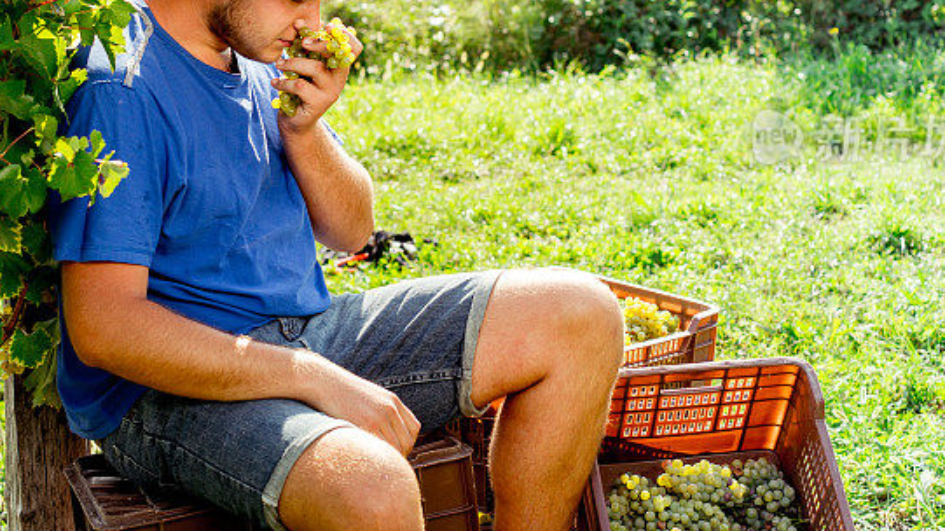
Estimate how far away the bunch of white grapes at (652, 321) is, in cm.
318.8
